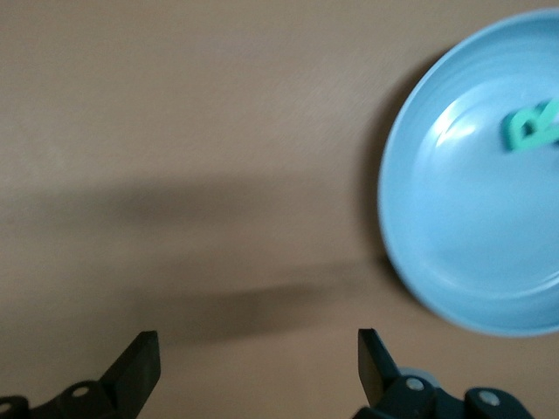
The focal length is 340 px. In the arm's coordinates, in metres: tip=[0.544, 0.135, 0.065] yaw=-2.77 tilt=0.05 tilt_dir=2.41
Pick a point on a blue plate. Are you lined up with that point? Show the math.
Blue plate: at (468, 205)
Spot straight below the gripper: (262, 281)
Gap right in the image ≈ 0.139 m
Gap up in the image ≈ 0.051 m
Image right, in the arm's axes = (cos(yaw), sin(yaw)) = (cos(-2.77), sin(-2.77)) = (-0.932, -0.363)
Image up, in the arm's axes = (-sin(yaw), cos(yaw)) = (0.363, -0.932)
Move = gap right * image right + gap up * image up = 0.139 * (-0.932, -0.363) + 0.051 * (0.363, -0.932) = (-0.111, -0.098) m
Goal = tip + move = (0.544, 0.135) + (-0.111, -0.098) = (0.433, 0.037) m
Distance to move = sqrt((-0.111)^2 + (-0.098)^2) = 0.148 m
Lined up (within 0.02 m)? 0.148 >= 0.02, so no
